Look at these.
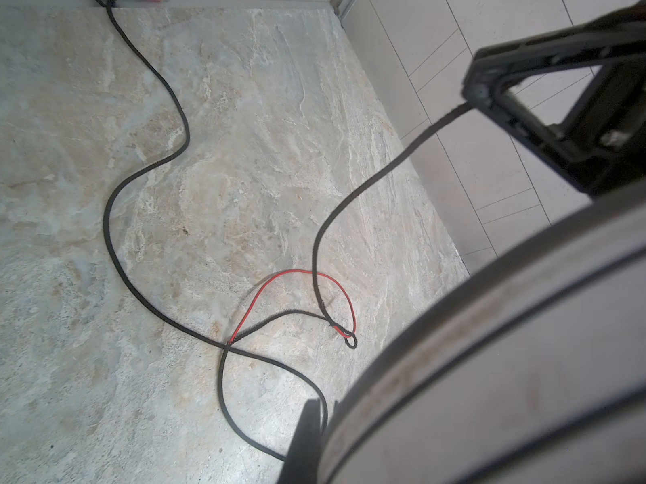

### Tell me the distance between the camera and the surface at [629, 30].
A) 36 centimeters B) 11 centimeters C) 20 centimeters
B)

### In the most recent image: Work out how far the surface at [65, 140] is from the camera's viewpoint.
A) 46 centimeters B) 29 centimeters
B)

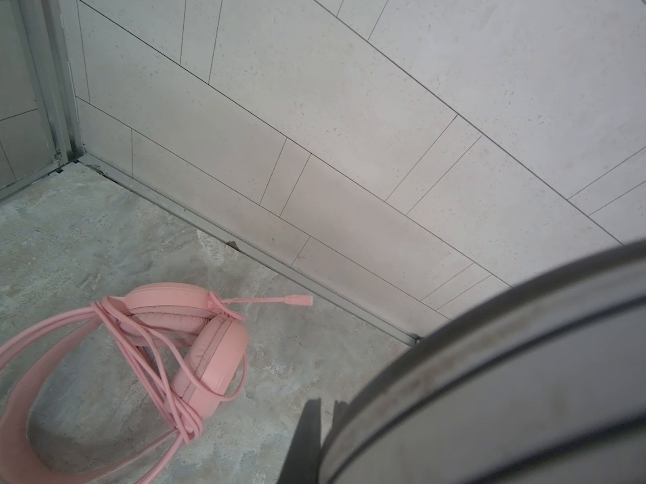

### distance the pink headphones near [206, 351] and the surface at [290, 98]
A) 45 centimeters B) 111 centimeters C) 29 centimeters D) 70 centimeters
C)

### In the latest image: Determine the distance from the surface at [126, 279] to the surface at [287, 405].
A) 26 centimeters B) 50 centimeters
A)

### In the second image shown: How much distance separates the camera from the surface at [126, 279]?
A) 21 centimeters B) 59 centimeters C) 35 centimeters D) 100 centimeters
C)

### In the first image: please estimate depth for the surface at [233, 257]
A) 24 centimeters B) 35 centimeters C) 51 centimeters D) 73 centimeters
B)

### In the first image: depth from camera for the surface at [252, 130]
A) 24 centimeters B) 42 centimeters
B)

